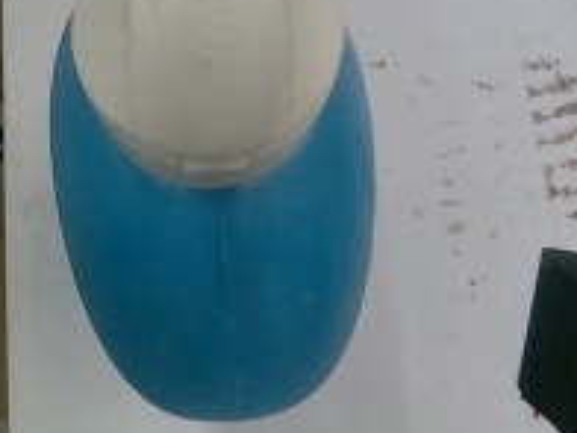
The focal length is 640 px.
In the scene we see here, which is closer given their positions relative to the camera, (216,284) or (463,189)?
(216,284)

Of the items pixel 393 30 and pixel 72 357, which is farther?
pixel 393 30

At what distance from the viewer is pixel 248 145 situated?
7.5 centimetres

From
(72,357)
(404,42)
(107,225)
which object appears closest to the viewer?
(107,225)

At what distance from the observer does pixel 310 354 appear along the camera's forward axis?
0.10 metres

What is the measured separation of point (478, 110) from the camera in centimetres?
28.8

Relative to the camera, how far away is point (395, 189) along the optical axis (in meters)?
0.28

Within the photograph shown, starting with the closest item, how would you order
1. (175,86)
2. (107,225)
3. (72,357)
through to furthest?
(175,86)
(107,225)
(72,357)

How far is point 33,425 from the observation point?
238mm

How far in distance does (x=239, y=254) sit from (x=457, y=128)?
0.21 metres

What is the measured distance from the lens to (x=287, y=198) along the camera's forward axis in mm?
90

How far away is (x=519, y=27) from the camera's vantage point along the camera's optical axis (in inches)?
11.78

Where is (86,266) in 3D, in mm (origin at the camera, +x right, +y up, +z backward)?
(-32, -8, -97)

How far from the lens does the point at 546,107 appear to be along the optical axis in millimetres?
292

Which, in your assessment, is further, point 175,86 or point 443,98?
point 443,98

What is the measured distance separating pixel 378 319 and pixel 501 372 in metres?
0.05

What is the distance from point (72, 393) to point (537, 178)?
0.21 m

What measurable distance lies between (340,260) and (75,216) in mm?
41

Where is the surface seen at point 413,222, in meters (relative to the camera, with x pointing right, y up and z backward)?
(0.049, -0.003, -0.274)

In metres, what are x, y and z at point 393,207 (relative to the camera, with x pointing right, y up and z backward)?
(0.041, 0.003, -0.275)

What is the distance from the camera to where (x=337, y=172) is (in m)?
0.10

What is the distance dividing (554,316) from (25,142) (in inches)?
9.01

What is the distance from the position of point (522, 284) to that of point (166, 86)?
0.764 ft
